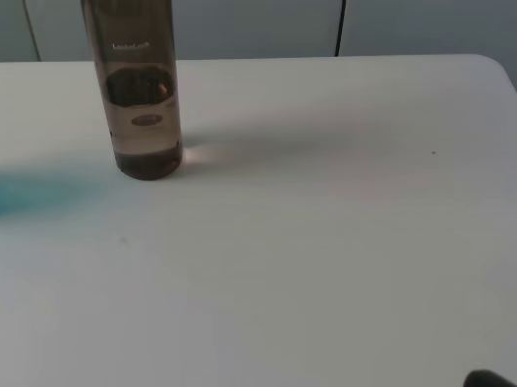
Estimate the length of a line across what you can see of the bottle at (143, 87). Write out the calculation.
True span: about 6.0 cm
Endpoints: (101, 91), (177, 85)
Apparent span = sqrt((177 - 101)^2 + (91 - 85)^2) = 76 px
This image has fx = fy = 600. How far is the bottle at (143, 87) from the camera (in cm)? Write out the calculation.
Distance = focal length * true span / apparent span = 600 * 6.0 / 76 = 47.4 cm
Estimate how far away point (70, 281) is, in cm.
45.2
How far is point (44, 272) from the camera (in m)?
0.458
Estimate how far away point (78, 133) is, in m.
0.573
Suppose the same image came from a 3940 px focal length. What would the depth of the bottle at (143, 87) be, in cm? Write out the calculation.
Distance = focal length * true span / apparent span = 3940 * 6.0 / 76 = 311.1 cm
